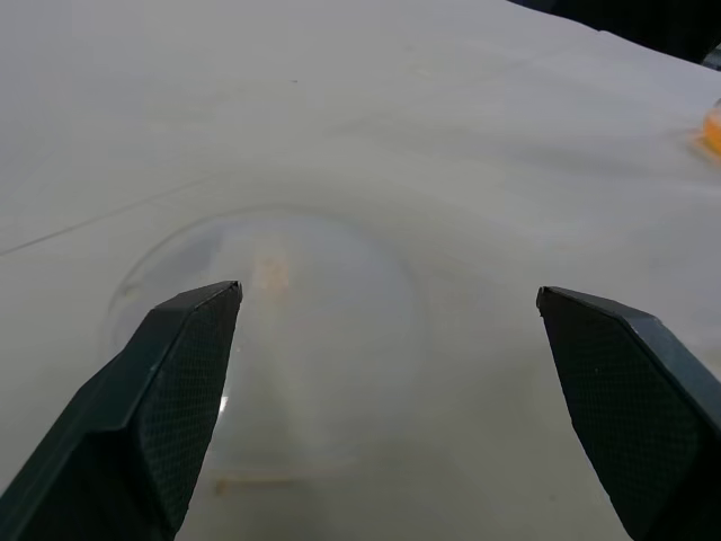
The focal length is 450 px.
the point at (637,444) z distance from camera: 2.6 inches
the point at (660,357) z-depth: 2.6 inches
range the point at (660,357) to the point at (623,452): 0.7 inches
distance from camera to the point at (590,444): 3.1 inches
